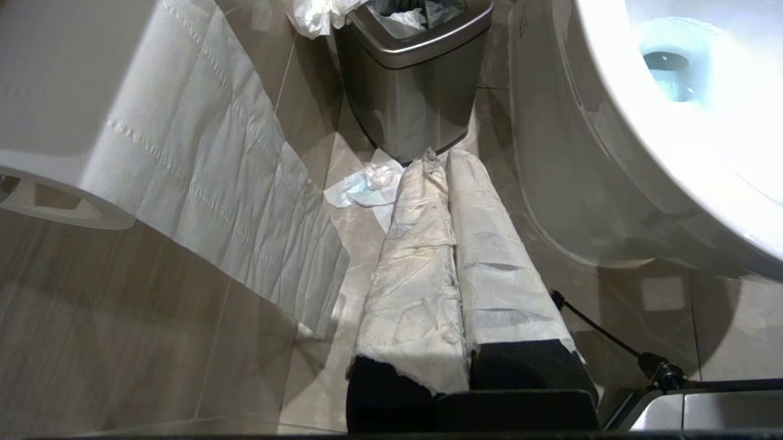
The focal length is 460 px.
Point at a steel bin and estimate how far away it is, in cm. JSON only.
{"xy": [414, 66], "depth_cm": 58.8}
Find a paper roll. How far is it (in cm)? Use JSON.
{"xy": [53, 73], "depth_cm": 14.9}
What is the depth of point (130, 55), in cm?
16.3
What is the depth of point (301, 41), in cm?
62.9
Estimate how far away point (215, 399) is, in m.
0.46
